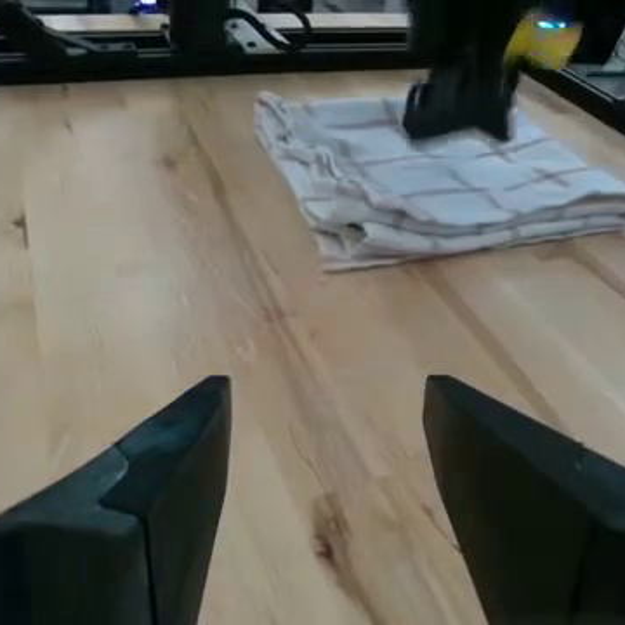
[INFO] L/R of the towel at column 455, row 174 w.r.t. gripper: right
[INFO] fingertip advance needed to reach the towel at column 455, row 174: 33.5 centimetres
